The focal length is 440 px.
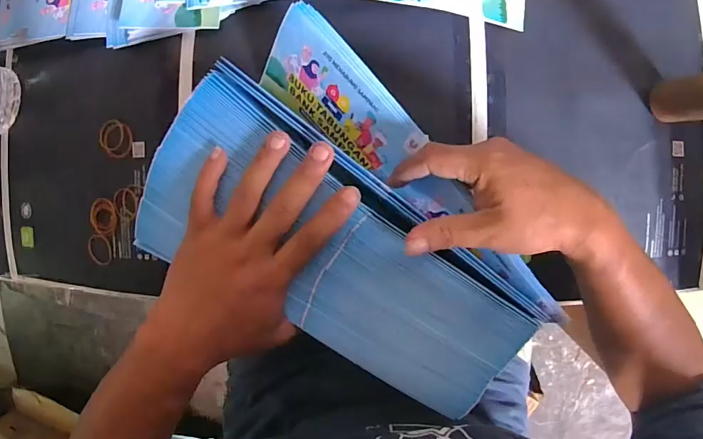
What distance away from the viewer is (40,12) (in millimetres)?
361

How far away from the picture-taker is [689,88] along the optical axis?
293mm

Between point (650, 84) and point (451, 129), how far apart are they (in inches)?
8.82

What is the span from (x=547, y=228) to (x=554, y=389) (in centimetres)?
121.1

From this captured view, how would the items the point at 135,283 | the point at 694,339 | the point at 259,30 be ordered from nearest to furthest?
the point at 694,339 → the point at 259,30 → the point at 135,283

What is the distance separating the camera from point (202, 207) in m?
0.293

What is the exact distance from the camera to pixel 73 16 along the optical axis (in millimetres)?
373

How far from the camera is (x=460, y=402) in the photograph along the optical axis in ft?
1.056

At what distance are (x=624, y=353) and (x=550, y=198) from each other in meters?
0.151

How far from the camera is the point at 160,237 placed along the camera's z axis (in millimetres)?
321

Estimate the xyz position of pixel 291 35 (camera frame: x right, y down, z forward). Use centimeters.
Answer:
(-4.8, -14.5, 32.5)

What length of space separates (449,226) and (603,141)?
0.221 metres

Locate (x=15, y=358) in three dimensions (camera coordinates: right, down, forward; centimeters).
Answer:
(-146.8, 64.1, 143.9)

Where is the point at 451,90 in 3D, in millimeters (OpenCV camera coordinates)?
(91, -117, 383)

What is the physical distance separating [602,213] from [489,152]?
0.090 m

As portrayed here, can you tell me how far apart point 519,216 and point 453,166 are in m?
0.054

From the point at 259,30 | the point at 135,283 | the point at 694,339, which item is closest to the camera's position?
the point at 694,339

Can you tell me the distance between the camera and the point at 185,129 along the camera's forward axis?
0.986ft

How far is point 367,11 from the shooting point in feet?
1.238

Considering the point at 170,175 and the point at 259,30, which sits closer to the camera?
the point at 170,175

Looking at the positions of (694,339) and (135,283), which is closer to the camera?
(694,339)

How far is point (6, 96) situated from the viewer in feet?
1.292
